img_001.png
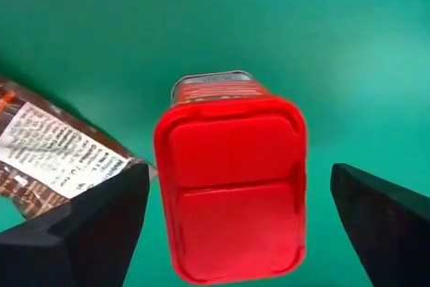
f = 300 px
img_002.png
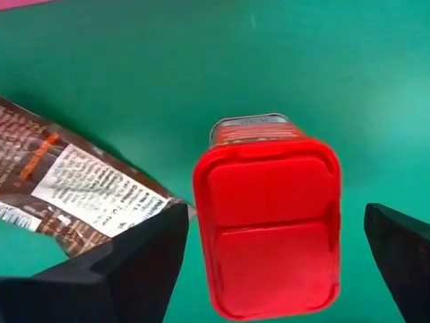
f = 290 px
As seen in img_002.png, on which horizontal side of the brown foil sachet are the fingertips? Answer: right
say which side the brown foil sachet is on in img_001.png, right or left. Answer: left
